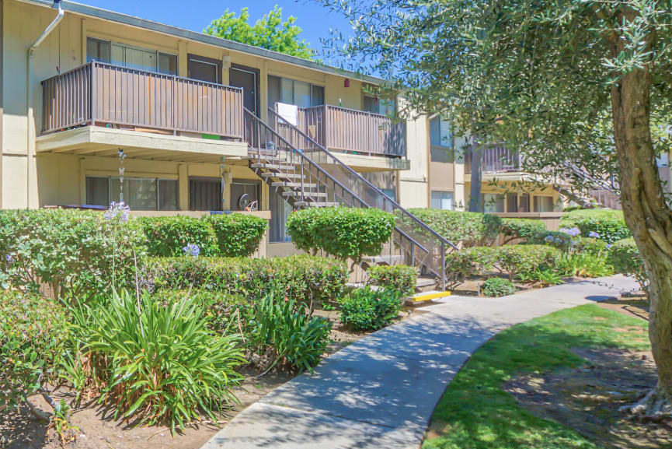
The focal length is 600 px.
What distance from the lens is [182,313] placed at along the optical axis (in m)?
5.73

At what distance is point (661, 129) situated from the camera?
8.38 metres

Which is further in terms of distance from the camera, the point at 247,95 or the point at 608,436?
the point at 247,95

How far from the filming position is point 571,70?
5604mm

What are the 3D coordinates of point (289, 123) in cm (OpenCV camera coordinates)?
(-126, -273, 1612)

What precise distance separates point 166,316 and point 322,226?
20.5 feet

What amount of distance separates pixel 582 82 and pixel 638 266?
527 centimetres

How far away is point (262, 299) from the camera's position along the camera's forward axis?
742 cm

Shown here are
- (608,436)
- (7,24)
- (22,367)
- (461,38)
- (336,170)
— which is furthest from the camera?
(336,170)

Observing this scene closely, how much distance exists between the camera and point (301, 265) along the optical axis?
329 inches

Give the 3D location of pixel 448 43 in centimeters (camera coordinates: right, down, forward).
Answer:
(117, -187, 621)

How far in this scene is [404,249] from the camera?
13330 millimetres

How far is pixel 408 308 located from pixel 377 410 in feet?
17.3

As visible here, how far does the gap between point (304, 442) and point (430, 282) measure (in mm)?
8276

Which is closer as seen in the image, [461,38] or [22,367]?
[22,367]

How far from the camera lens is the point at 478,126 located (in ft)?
21.2

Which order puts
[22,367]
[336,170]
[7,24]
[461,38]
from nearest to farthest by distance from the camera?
1. [22,367]
2. [461,38]
3. [7,24]
4. [336,170]

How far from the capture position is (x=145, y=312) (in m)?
5.62

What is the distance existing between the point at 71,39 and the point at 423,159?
42.5 feet

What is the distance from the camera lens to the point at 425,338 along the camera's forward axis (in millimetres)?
8506

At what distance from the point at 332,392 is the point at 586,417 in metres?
2.40

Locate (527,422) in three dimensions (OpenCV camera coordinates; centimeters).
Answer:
(170, 176, 532)

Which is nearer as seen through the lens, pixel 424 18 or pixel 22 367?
pixel 22 367
